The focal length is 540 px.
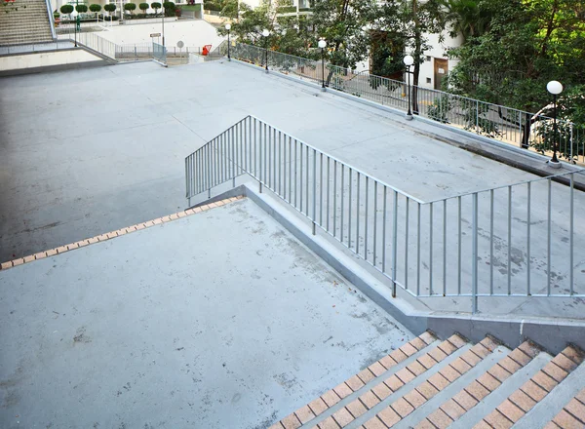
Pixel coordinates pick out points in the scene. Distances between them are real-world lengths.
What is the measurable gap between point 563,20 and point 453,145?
7140 mm

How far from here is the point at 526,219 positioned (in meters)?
6.81

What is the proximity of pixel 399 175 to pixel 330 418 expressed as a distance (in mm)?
5709

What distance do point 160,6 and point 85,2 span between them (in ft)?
21.3

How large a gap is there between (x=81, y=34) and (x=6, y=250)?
2241cm

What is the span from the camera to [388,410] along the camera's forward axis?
130 inches

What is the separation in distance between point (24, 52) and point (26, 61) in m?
0.48

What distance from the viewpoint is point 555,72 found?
47.7ft

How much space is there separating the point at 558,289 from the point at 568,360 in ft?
6.80

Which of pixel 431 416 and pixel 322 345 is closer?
pixel 431 416

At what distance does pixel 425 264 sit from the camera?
559 centimetres

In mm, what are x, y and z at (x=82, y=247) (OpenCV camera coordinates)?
(-2530, 393, 6445)

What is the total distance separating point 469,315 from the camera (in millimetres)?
4172

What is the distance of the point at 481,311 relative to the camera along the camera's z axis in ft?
15.5

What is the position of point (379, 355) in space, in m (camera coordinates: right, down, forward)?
(0.70, 1.14, 4.32)

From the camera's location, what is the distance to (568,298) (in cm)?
495

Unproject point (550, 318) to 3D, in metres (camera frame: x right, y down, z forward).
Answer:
(1.75, 0.71, 3.64)

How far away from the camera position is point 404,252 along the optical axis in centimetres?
586

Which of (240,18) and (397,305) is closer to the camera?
(397,305)

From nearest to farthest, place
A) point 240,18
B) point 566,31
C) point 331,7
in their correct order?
point 566,31 → point 331,7 → point 240,18

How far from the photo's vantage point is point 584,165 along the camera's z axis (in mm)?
11539

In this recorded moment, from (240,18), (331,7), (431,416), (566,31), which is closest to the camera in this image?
(431,416)

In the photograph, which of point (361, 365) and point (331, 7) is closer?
point (361, 365)
